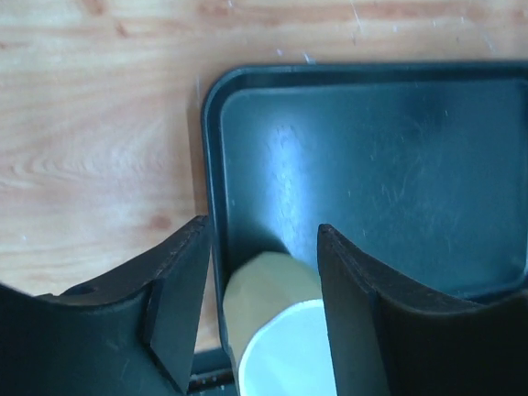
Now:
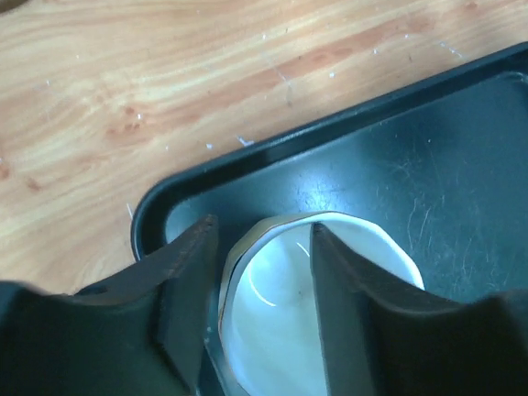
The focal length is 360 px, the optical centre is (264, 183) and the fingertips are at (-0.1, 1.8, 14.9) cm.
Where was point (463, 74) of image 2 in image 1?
[493, 69]
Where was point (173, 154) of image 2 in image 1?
[249, 48]
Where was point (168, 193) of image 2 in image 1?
[236, 81]
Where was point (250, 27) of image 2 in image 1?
out of view
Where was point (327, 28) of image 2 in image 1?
out of view
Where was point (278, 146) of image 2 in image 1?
[335, 73]
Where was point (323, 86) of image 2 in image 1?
[384, 36]
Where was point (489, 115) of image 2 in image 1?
[495, 109]
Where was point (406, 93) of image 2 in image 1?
[446, 67]
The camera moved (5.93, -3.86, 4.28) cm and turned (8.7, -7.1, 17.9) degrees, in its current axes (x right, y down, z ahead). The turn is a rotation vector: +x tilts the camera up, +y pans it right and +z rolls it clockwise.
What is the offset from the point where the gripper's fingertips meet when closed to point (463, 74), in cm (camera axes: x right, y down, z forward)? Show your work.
Same point in image 1: (493, 69)
Lens distortion: small
Without the rotation = (493, 69) rotated by (-8.7, 7.1, -17.9) degrees = (505, 46)
Disparity in x = 505 - 463 = 42 px
Pixels from centre = 505 - 264 = 241 px
Depth = (focal length * move right - pixels from centre * move ahead) / disparity = (360 * 5.93 - 241 * 4.28) / 42 = (2134.8 - 1031.48) / 42 = 1103.32 / 42 = 26.3 cm
Right of the camera ~ 14.8 cm
Down from the camera ~ -8.1 cm
Offset = (right, down, depth) - fingertips = (14.8, -8.1, 26.3) - (-0.1, 1.8, 14.9) = (14.9, -9.9, 11.4) cm
Would the fingertips close on that exact spot? no
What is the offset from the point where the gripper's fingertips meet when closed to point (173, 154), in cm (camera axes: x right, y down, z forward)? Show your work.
Same point in image 1: (249, 48)
Lens distortion: small
Without the rotation = (249, 48) rotated by (-8.7, 7.1, -17.9) degrees = (262, 111)
Disparity in x = 262 - 173 = 89 px
Pixels from centre = 262 - 264 = -2 px
Depth = (focal length * move right - pixels from centre * move ahead) / disparity = (360 * 5.93 - (-2) * 4.28) / 89 = (2134.8 - (-8.56)) / 89 = 2143.36 / 89 = 24.1 cm
Right of the camera = (x - centre x) * depth / focal length = (173 - 264) * 24.1 / 360 = -6.1 cm
Down from the camera = (y - centre y) * depth / focal length = (154 - 183) * 24.1 / 360 = -1.9 cm
Offset = (right, down, depth) - fingertips = (-6.1, -1.9, 24.1) - (-0.1, 1.8, 14.9) = (-6.0, -3.7, 9.2) cm
Would the fingertips close on that exact spot? no
